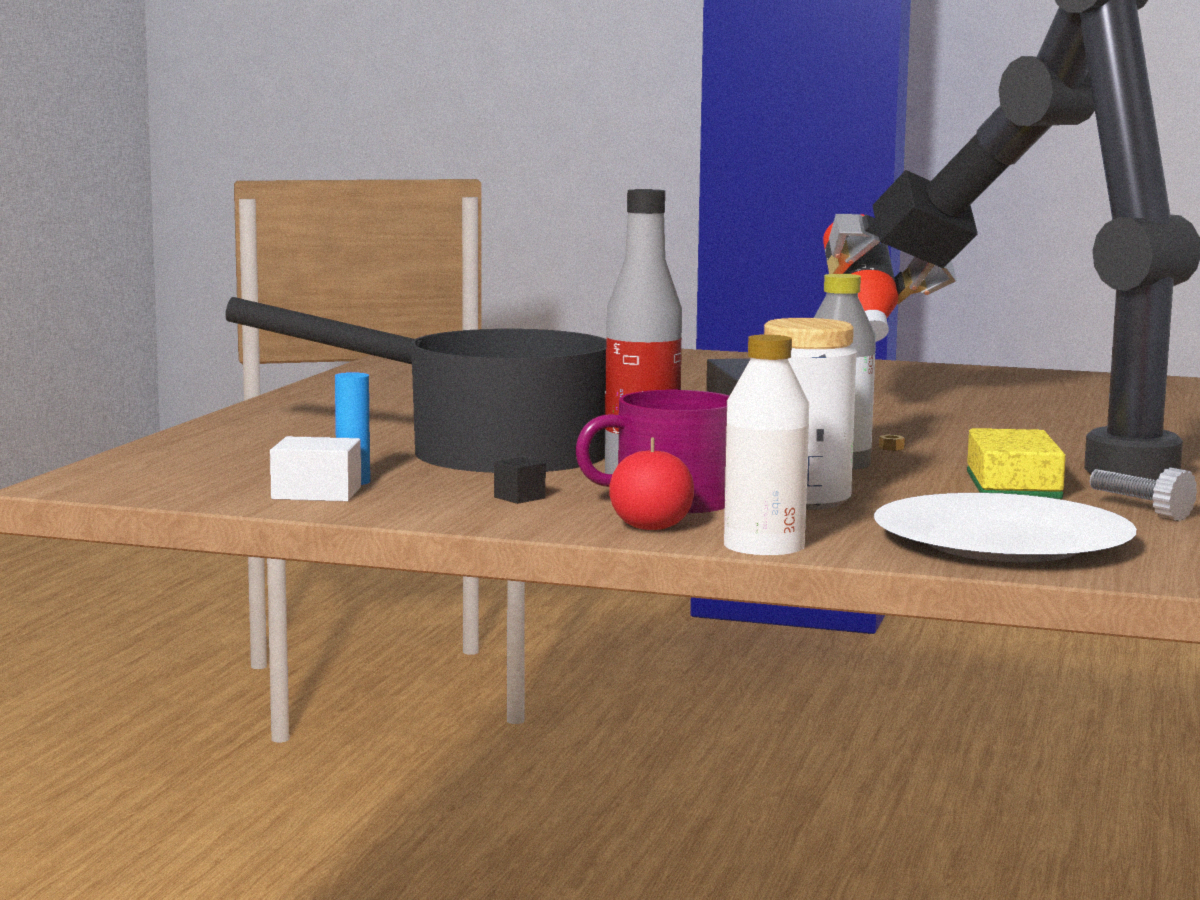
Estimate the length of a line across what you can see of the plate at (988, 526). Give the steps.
Real size ≈ 17.8 cm
Edge pixels: (876, 520), (1134, 535)
Size in the image = √((1134 − 876)² + (535 − 520)²) = 258 px
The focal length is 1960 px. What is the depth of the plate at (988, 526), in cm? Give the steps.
Distance = focal length × real size ÷ size in the image = 1960 × 17.8 ÷ 258 = 135.2 cm
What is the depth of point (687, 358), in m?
2.198
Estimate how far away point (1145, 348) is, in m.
1.574
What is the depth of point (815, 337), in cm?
145.4
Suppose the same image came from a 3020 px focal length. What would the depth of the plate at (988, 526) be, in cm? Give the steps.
Distance = focal length × real size ÷ size in the image = 3020 × 17.8 ÷ 258 = 208.4 cm
